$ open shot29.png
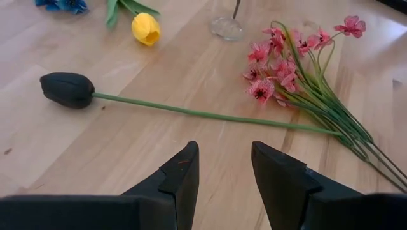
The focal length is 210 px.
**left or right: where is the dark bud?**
Left.

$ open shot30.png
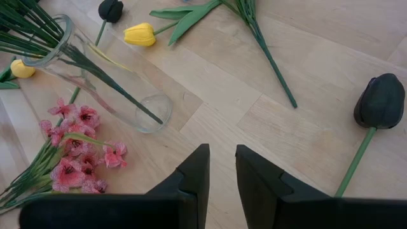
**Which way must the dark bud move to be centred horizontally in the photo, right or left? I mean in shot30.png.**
Left.

